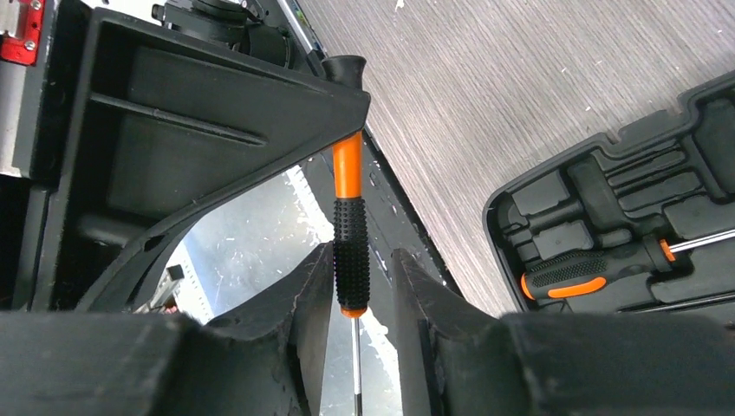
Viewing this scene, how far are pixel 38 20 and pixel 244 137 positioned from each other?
0.056 m

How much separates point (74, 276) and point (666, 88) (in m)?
0.330

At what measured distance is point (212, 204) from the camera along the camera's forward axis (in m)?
0.118

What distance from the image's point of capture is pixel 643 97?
253 millimetres

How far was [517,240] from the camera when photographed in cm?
30.4

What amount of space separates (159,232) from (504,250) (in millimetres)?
259

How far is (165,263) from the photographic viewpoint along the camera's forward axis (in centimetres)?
14.7

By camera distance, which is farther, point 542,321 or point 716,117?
point 716,117

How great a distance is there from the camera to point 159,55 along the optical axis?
0.371ft

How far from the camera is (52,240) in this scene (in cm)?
10.4

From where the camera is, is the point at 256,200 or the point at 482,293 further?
the point at 256,200

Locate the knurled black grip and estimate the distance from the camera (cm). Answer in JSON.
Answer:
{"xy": [351, 251], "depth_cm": 13.8}

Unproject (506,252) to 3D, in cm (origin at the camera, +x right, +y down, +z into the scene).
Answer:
(11.1, 3.5, 30.4)

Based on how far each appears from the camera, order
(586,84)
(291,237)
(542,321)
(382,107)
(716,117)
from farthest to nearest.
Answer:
(291,237) > (382,107) > (586,84) > (716,117) > (542,321)

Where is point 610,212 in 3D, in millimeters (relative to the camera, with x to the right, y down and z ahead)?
(167, 2, 258)

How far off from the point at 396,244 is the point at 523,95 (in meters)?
0.189

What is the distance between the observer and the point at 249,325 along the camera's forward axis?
0.226 feet

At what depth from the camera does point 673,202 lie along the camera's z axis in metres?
0.233
